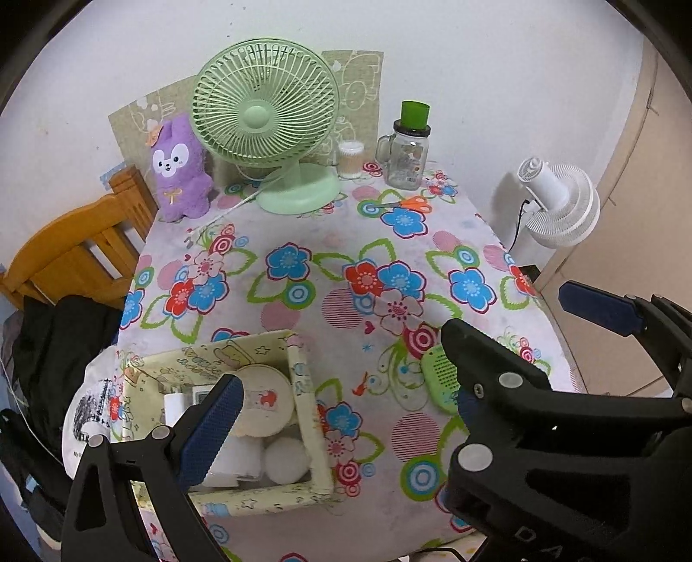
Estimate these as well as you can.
the point at (319, 468) distance from viewpoint (metres)	0.170
distance the point at (380, 523) to the point at (399, 157) (metres)	0.572
depth at the point at (447, 352) (metres)	0.102
larger camera distance the point at (136, 385) or the point at (399, 157)	point at (399, 157)
